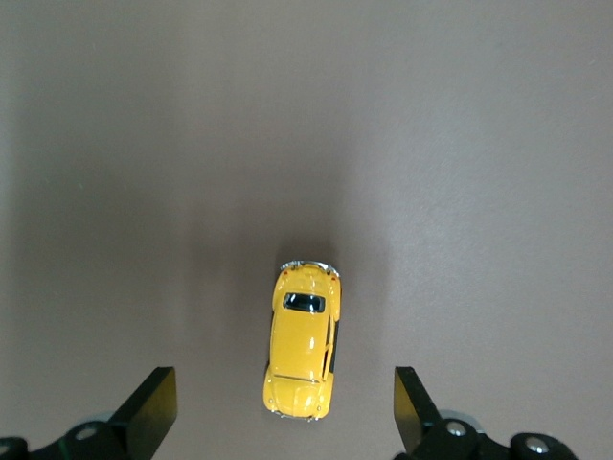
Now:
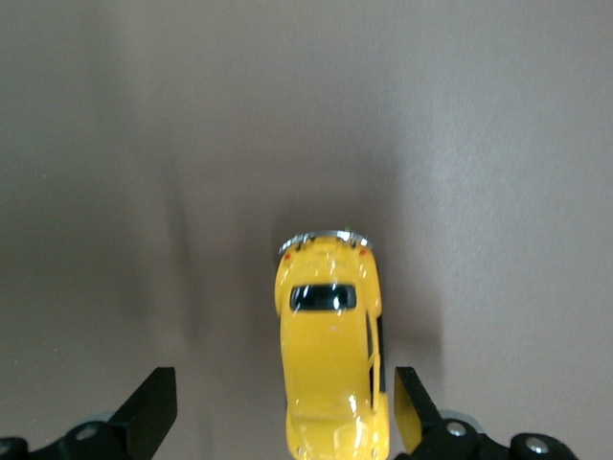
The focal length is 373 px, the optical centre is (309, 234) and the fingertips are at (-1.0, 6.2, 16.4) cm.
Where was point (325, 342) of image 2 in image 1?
[301, 332]
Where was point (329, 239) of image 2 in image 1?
[313, 266]
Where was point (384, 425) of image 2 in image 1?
[328, 391]
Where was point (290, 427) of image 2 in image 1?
[267, 384]
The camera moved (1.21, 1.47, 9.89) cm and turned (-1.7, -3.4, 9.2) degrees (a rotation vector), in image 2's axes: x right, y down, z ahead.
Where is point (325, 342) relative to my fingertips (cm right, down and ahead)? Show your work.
In image 1: (301, 332)
Lens distortion: small
Without the rotation = (301, 332) rotated by (1.7, 3.4, -9.2) degrees = (338, 319)
Disparity in y = 319 − 342 = -23 px
Pixels from centre = 319 − 234 = 85 px
Depth = (focal length × move down − pixels from centre × move ahead) ÷ disparity = (373 × 1.47 − 85 × 9.89) ÷ (-23) = (548.31 − 840.65) ÷ (-23) = -292.34 ÷ (-23) = 12.7 cm
Right of the camera = (x − centre x) × depth ÷ focal length = (325 − 309) × 12.7 ÷ 373 = 0.5 cm
Down from the camera = (y − centre y) × depth ÷ focal length = (342 − 234) × 12.7 ÷ 373 = 3.7 cm
Offset = (right, down, depth) − fingertips = (0.5, 3.7, 12.7) − (-1.0, 6.2, 16.4) = (1.5, -2.5, -3.7) cm
Between the fingers? no
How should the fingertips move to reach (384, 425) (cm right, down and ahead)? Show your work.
In image 1: (328, 391)
Lens distortion: small
Without the rotation = (328, 391) rotated by (1.7, 3.4, -9.2) degrees = (374, 372)
Disparity in y = 372 − 425 = -53 px
Pixels from centre = 372 − 234 = 138 px
Depth = (focal length × move down − pixels from centre × move ahead) ÷ disparity = (373 × 1.47 − 138 × 9.89) ÷ (-53) = (548.31 − 1364.82) ÷ (-53) = -816.51 ÷ (-53) = 15.4 cm
Right of the camera = (x − centre x) × depth ÷ focal length = (384 − 309) × 15.4 ÷ 373 = 3.1 cm
Down from the camera = (y − centre y) × depth ÷ focal length = (425 − 234) × 15.4 ÷ 373 = 7.9 cm
Offset = (right, down, depth) − fingertips = (3.1, 7.9, 15.4) − (-1.0, 6.2, 16.4) = (4.1, 1.7, -1.0) cm
Between the fingers? maybe
